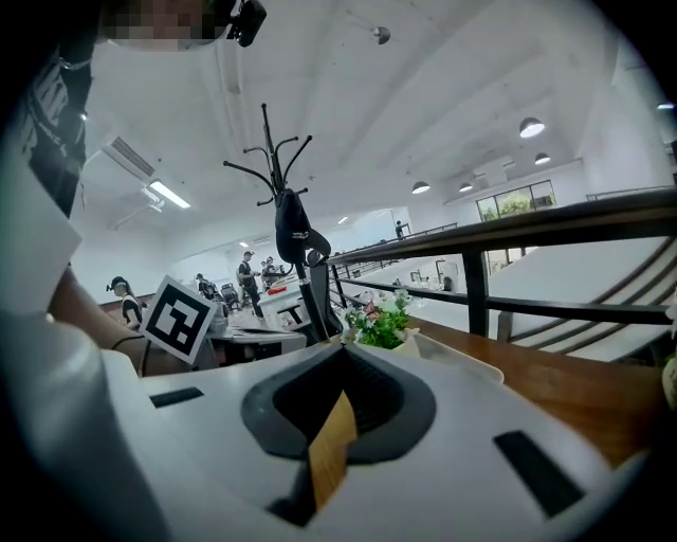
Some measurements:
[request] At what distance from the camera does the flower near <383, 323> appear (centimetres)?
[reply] 30.9 cm
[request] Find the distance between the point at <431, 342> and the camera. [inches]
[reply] 14.4 in
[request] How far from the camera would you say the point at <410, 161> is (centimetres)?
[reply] 397.5 cm
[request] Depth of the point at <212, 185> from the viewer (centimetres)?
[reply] 279.6 cm
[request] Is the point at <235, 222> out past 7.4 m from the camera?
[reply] No
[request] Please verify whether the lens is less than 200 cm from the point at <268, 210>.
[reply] No
